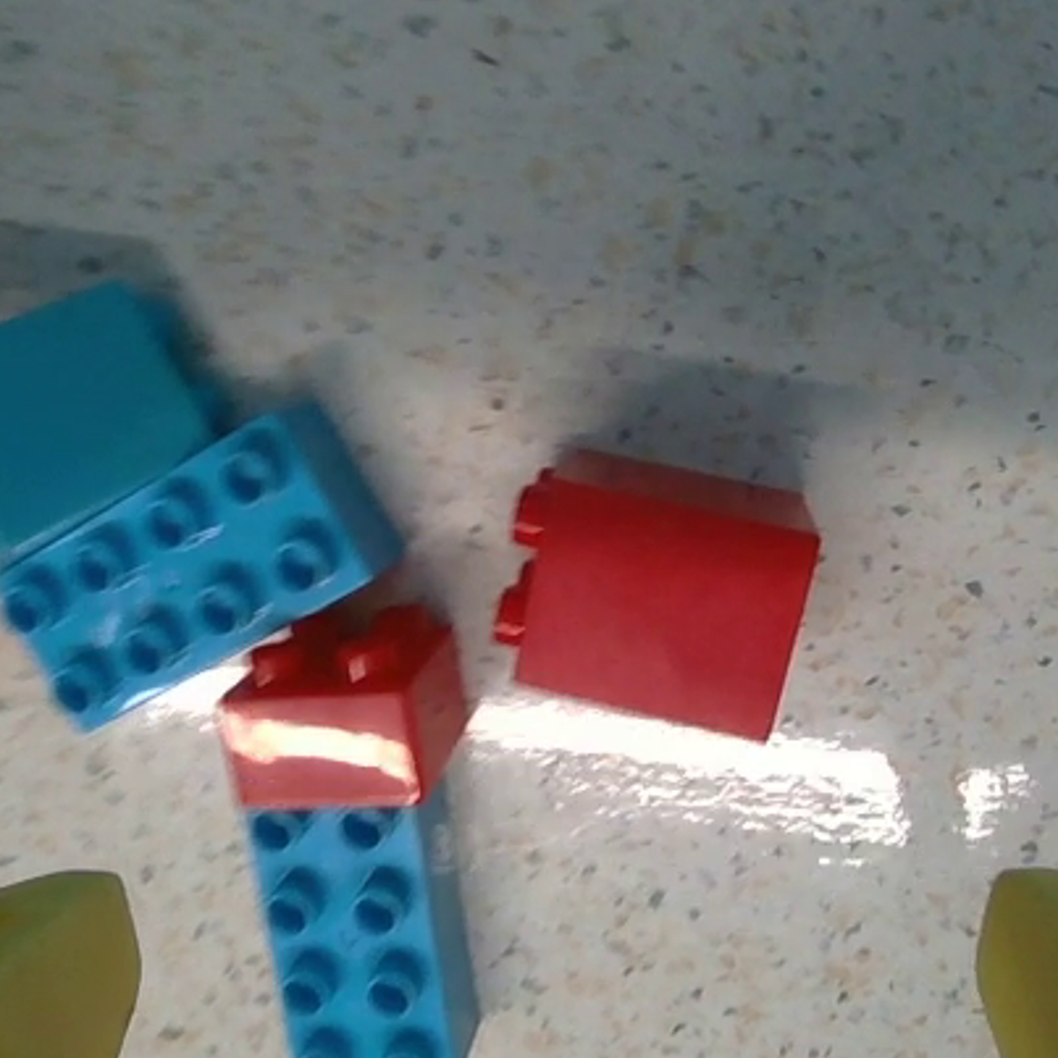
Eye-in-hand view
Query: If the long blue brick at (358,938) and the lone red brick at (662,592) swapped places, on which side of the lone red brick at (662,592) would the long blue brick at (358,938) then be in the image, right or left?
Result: right
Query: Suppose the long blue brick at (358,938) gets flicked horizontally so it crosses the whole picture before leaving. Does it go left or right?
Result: right
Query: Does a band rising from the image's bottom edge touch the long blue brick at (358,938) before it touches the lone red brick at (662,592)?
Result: yes
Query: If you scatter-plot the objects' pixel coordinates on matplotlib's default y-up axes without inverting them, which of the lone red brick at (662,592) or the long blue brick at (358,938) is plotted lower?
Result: the lone red brick
